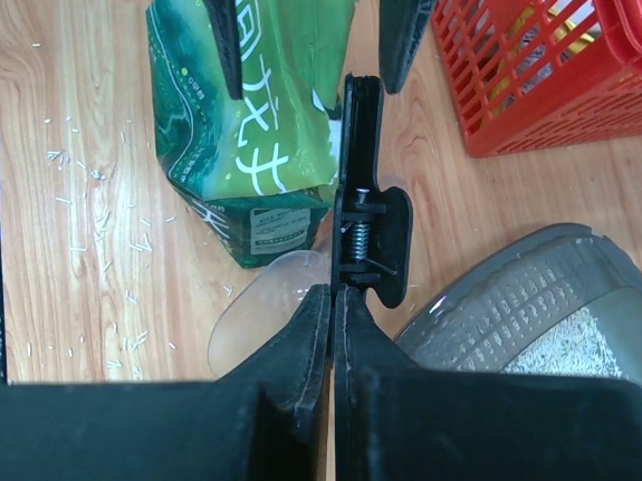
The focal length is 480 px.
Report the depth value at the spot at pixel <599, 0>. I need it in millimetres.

249

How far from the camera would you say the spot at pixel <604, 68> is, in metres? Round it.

0.27

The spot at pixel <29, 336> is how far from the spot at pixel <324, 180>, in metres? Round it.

0.28

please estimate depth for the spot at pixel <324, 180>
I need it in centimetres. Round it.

24

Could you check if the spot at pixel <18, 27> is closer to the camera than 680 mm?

Yes.

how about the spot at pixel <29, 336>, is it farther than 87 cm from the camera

No.

